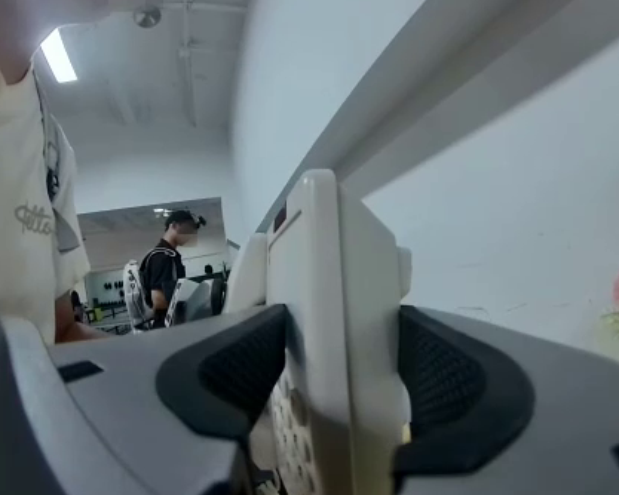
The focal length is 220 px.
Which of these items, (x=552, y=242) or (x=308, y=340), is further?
(x=552, y=242)

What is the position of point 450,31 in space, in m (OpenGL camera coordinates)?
(0.227, 0.354, -0.217)

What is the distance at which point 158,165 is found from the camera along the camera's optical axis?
2.558 metres

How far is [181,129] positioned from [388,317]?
3.594 meters

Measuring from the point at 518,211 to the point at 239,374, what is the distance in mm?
441

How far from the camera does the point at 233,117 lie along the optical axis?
7.253ft

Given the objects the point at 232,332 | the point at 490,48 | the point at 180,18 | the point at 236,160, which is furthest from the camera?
the point at 236,160

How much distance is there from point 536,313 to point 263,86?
132.9 cm

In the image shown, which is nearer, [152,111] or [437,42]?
[437,42]

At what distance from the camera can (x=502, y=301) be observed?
1.150ft

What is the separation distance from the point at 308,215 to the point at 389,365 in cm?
7.2

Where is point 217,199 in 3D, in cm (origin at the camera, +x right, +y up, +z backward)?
(-122.9, 60.1, -287.2)

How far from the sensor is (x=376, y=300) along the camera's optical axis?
89 mm

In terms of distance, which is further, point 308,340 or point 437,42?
point 437,42

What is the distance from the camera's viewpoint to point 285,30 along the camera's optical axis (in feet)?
1.938

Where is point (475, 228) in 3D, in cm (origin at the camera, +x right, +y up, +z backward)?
(32.6, 2.5, -37.0)

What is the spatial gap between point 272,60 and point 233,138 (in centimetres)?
182.5

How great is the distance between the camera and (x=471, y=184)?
0.352 metres

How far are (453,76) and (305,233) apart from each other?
0.481m

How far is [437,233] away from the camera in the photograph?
0.464 meters

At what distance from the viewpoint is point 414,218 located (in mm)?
515

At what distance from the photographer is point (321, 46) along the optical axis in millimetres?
415

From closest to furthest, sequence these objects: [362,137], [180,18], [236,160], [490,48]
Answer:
1. [490,48]
2. [362,137]
3. [180,18]
4. [236,160]
